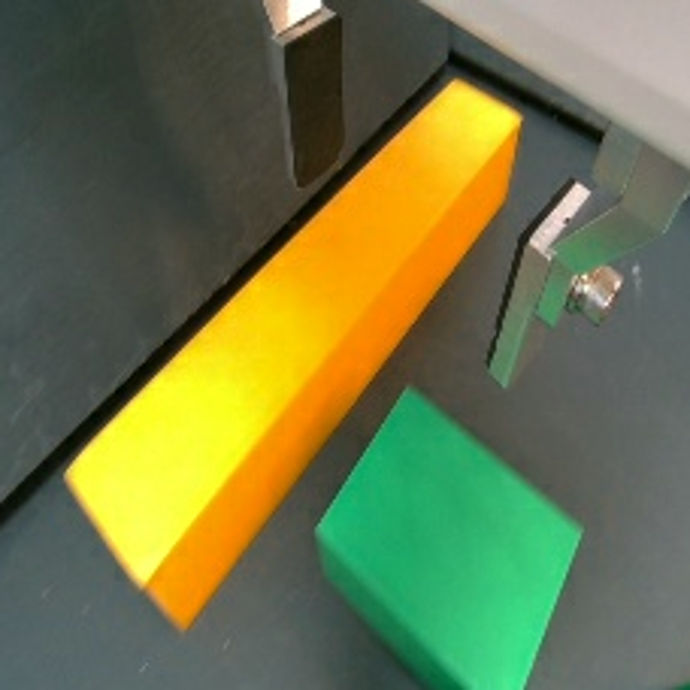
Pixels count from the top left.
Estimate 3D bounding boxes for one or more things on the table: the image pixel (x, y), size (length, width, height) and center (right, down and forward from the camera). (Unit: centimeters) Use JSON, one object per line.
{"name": "yellow rectangular block", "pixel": [198, 461], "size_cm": [19.5, 4.0, 3.7], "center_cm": [0.2, -1.2, 18.3]}

